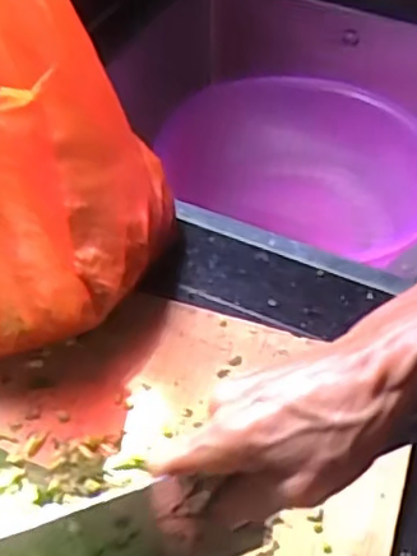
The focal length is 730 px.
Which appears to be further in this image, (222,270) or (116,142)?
(222,270)

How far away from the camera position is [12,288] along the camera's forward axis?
458 millimetres

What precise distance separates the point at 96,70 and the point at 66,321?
0.170 meters

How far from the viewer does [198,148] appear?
1020 mm

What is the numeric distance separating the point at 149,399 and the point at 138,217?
13.4 cm

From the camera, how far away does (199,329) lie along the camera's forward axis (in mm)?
551

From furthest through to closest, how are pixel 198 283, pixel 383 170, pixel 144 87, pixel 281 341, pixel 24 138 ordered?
pixel 144 87, pixel 383 170, pixel 198 283, pixel 281 341, pixel 24 138

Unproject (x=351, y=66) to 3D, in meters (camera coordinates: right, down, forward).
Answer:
(0.202, -0.295, 1.033)

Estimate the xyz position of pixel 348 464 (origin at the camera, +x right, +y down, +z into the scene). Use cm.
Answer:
(6.0, 8.0, 30.3)

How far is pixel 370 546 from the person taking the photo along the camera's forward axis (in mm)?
439

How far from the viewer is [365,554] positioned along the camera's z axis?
43.6cm

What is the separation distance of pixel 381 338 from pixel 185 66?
943 mm

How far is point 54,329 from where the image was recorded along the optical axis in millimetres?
489

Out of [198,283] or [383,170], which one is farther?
[383,170]

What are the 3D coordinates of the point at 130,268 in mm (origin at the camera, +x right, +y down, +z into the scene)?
(-55, -6, 522)

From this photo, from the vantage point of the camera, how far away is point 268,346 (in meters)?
0.538

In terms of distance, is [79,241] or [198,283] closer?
[79,241]

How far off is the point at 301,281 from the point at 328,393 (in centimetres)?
31.8

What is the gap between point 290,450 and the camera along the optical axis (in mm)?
296

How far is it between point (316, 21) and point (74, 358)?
63.9 centimetres

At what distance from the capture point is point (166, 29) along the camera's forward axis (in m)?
1.116

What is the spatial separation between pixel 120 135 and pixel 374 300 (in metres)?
0.240

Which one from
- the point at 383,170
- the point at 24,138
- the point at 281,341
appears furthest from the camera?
the point at 383,170
